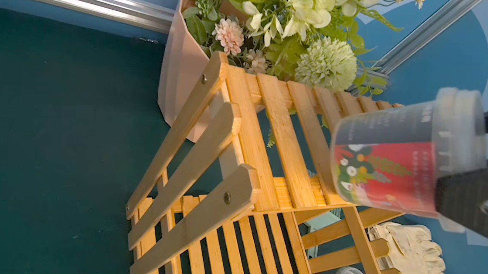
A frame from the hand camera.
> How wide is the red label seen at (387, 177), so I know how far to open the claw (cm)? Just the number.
3.7
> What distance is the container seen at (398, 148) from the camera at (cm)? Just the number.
15.1
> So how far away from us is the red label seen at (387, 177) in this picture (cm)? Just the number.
15.6
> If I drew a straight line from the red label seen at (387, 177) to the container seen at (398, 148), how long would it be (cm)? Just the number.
1.7
